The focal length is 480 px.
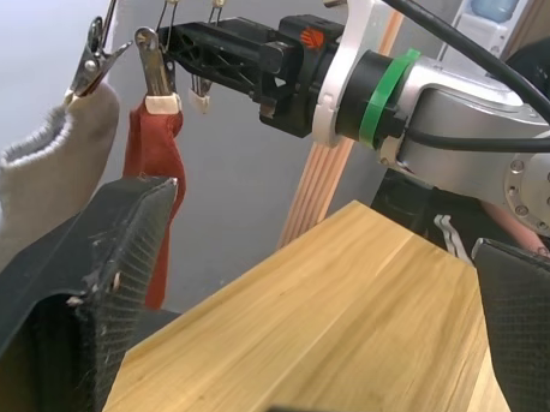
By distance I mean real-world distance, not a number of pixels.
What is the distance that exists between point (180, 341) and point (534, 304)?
14.74 inches

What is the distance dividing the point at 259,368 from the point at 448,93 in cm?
28.7

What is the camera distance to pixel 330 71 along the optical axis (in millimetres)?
220

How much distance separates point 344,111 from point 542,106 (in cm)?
8.5

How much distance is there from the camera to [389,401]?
15.20 inches

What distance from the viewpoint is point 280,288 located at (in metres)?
0.500

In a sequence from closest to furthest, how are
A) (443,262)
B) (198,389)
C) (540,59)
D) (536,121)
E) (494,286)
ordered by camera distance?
(494,286)
(536,121)
(198,389)
(443,262)
(540,59)

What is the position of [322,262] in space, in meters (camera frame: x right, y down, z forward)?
(0.054, 0.065, 0.550)

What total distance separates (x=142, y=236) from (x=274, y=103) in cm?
16.6

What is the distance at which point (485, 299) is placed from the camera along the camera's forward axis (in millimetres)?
102

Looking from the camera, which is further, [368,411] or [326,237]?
[326,237]

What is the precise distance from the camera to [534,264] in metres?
0.086

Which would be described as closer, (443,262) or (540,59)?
(443,262)

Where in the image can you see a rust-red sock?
[153,168]

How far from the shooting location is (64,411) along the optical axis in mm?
69

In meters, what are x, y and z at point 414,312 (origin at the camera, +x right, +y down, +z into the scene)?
(0.144, 0.111, 0.485)

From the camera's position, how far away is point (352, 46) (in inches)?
8.48

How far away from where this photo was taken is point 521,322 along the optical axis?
3.37 inches
